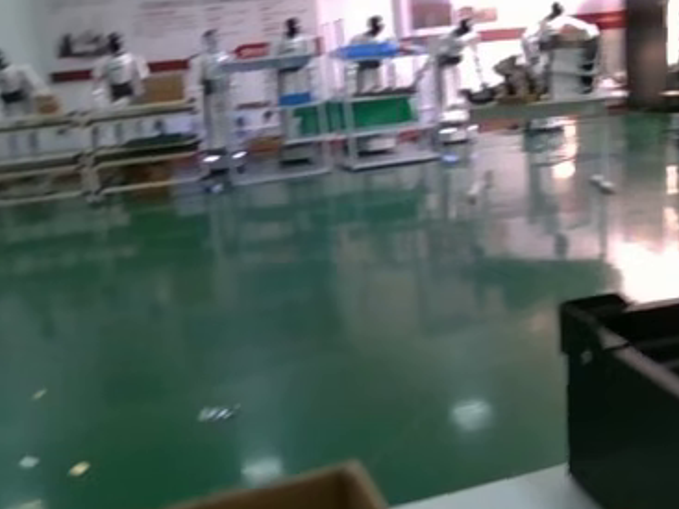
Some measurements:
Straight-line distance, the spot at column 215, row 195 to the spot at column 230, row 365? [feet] 11.2 feet.
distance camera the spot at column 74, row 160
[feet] 20.6 feet.
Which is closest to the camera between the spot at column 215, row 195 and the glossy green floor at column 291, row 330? The glossy green floor at column 291, row 330.
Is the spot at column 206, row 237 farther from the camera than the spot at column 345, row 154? No.
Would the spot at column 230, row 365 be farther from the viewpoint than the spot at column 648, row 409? Yes.
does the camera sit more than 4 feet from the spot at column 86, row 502 Yes.
